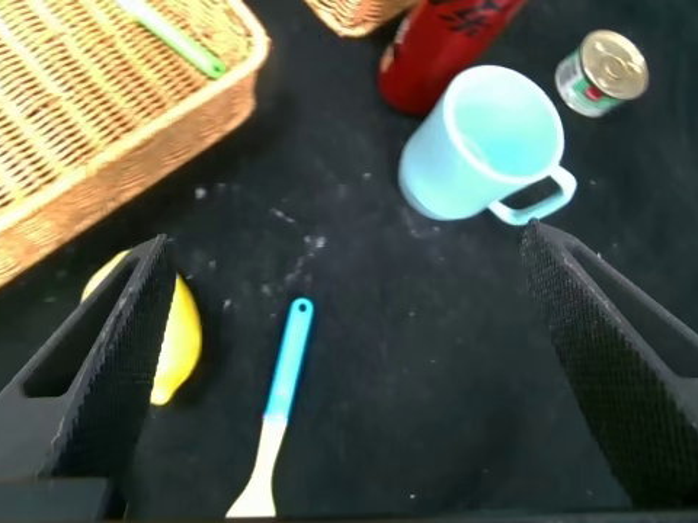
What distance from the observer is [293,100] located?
0.361m

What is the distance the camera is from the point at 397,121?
1.261ft

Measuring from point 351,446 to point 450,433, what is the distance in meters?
0.072

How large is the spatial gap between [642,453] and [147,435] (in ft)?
0.870

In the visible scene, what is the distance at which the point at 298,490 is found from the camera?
0.293 meters

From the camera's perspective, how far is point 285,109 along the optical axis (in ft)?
1.172

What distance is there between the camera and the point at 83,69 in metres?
0.309

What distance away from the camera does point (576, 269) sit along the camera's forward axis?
106 millimetres

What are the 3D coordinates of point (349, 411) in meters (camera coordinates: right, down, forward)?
(0.000, 0.100, 0.315)

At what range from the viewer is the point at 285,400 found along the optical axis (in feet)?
0.958

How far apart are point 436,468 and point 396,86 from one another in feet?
0.916

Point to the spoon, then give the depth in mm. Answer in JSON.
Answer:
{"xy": [284, 381], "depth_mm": 294}

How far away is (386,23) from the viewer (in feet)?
1.334

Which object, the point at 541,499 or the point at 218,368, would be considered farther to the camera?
the point at 541,499

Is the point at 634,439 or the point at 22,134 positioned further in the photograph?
the point at 22,134

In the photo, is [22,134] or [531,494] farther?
[531,494]

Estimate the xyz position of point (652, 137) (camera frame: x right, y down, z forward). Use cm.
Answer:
(28.3, -11.7, 46.2)

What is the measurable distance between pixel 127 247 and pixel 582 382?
27.7 cm
